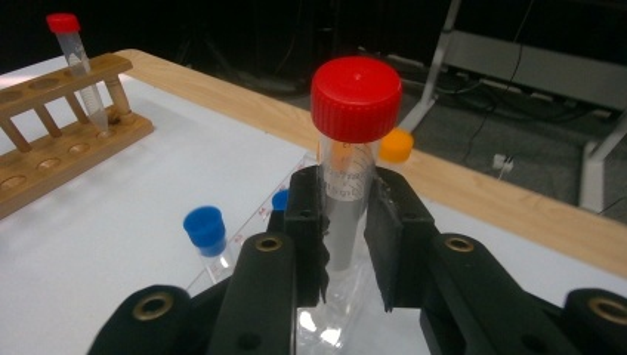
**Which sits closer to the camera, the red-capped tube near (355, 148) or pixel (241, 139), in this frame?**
The closer one is the red-capped tube near (355, 148).

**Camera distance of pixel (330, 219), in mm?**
92 millimetres or so.

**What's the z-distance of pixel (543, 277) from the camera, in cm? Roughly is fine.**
Estimated at 26 centimetres.

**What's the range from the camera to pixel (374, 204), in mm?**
Approximately 90 millimetres.

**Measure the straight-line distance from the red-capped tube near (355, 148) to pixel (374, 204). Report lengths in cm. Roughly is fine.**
About 3 centimetres.

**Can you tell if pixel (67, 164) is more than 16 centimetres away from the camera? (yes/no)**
yes

